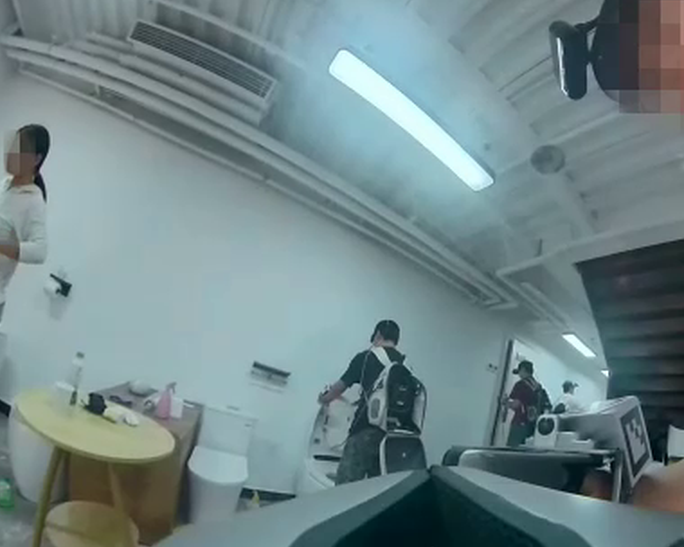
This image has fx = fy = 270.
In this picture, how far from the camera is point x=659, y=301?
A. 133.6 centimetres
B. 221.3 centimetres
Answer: A
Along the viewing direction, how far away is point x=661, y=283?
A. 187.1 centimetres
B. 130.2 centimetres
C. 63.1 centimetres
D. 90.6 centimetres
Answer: B
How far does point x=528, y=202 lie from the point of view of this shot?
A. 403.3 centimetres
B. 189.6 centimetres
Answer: B
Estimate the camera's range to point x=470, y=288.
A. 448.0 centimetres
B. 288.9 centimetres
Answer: B
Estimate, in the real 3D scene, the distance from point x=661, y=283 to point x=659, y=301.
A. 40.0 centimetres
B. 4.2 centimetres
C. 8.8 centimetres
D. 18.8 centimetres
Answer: D
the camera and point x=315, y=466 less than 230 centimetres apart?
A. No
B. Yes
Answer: B
